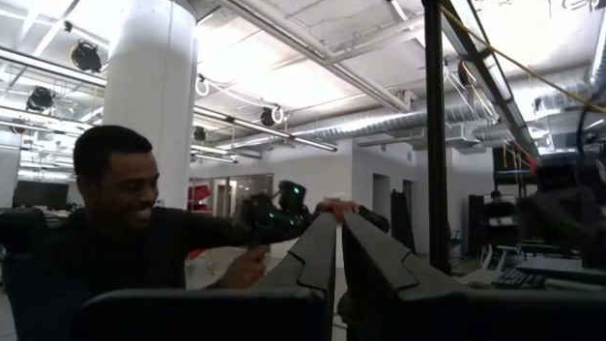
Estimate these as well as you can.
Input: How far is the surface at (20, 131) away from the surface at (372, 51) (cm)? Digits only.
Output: 534.8
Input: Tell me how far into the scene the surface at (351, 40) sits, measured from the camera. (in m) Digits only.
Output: 3.409
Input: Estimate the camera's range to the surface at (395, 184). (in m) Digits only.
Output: 5.505
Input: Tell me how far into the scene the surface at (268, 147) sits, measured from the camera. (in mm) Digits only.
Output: 5717
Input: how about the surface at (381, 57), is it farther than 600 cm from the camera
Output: No.
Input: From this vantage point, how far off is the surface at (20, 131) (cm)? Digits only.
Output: 485.6
